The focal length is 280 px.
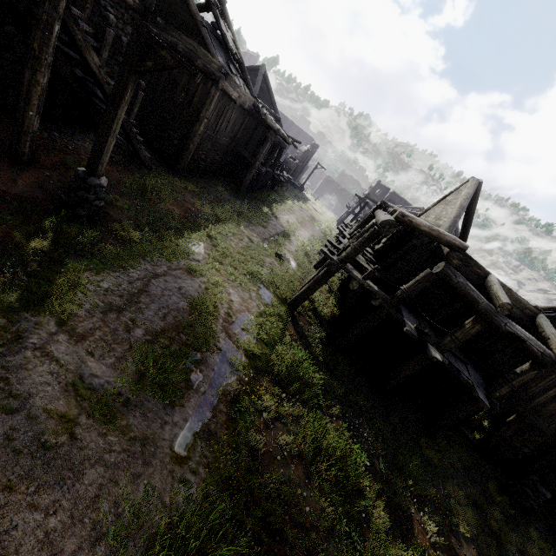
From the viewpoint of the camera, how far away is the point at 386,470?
7.55m

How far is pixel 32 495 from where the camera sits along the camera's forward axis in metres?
3.05

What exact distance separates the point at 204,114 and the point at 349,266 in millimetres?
10328

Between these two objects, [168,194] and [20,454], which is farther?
[168,194]

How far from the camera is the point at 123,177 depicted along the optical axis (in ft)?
35.9

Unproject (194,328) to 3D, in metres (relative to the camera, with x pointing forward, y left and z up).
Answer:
(6.66, 2.01, -1.22)

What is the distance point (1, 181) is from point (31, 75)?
2.64m

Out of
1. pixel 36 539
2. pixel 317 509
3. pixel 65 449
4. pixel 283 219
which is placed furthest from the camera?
pixel 283 219

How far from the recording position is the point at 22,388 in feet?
12.3

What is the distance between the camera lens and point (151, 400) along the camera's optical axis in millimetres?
4691

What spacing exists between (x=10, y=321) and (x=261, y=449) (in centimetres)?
481

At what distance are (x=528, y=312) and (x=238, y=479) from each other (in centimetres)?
1207

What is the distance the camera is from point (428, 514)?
7.32 metres

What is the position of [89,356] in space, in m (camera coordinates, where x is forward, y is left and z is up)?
(4.64, 3.14, -1.31)

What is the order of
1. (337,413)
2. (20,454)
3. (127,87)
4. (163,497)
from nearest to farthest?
(20,454), (163,497), (127,87), (337,413)

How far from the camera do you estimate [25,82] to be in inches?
265

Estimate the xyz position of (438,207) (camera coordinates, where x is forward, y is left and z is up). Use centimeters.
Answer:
(1581, -912, 403)

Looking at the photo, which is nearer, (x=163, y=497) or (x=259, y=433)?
(x=163, y=497)

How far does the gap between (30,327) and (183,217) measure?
789cm

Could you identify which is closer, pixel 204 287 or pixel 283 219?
pixel 204 287

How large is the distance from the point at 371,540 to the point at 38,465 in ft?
19.2

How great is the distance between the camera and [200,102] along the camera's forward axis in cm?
1372

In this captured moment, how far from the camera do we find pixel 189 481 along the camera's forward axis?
4145 mm
